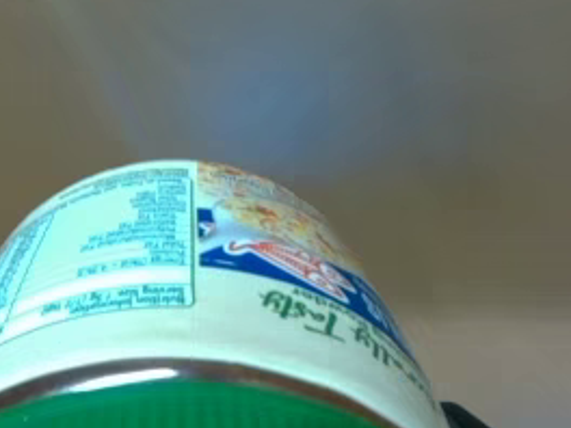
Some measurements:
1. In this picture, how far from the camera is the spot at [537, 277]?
17.4 inches
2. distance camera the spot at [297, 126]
14.0 inches
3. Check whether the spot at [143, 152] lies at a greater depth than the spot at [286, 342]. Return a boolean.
true
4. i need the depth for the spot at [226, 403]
2.5 inches
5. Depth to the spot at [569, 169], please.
14.2 inches
